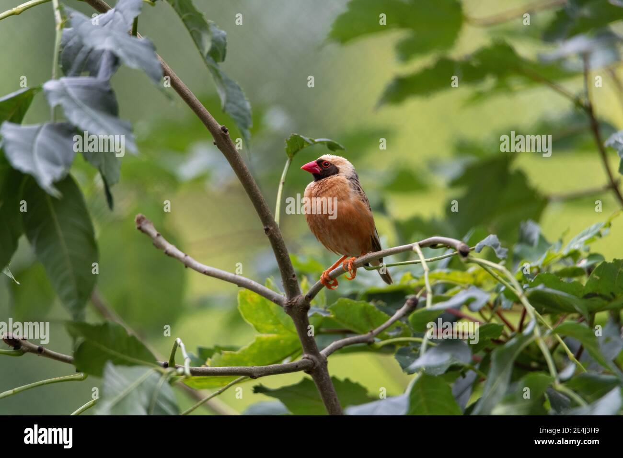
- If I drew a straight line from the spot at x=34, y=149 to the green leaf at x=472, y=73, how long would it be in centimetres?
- 46.7 cm
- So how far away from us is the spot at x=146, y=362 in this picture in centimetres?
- 52.9 cm
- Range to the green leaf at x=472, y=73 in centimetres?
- 84.3 cm
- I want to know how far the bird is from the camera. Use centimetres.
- 80.0 cm
